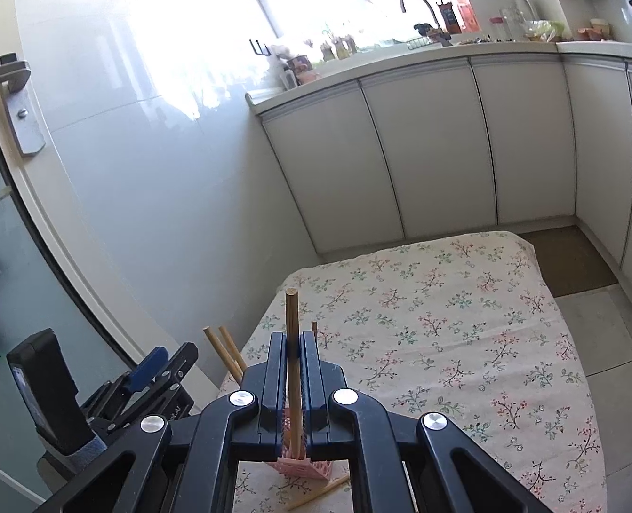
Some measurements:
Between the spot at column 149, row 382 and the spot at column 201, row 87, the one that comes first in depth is the spot at column 149, row 382.
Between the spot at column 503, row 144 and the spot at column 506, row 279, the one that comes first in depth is the spot at column 506, row 279.
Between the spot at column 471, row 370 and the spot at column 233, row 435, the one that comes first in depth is the spot at column 233, row 435.
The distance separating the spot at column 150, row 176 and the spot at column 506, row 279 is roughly 30.5 inches.
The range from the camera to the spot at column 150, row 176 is 21.5 inches.
